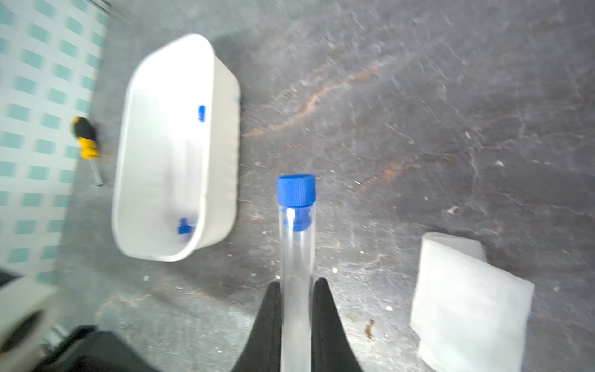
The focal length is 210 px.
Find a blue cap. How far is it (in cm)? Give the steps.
Location: (296, 186)
Edges: (277, 191), (315, 190)
Size in the image = sqrt((315 - 277)**2 + (191 - 190)**2) = 38 px
True size ~ 1.6 cm
Distance = focal length * true size / size in the image = 210 * 1.6 / 38 = 8.8 cm
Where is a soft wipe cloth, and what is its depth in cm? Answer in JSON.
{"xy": [472, 301], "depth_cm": 15.9}
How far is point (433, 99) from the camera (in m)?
0.192
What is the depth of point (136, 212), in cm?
28.8
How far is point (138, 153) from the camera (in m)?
0.298
